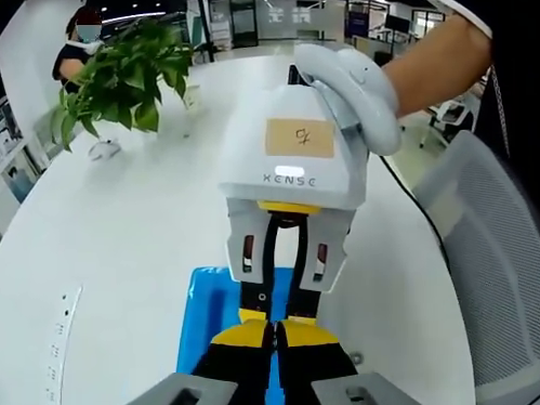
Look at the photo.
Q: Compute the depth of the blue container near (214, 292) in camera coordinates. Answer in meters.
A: 0.257 m.
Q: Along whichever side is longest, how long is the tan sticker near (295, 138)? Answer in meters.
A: 0.026 m.
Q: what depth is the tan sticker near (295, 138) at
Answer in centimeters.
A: 8.2 cm.
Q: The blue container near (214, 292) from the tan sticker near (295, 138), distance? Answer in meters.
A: 0.226 m.
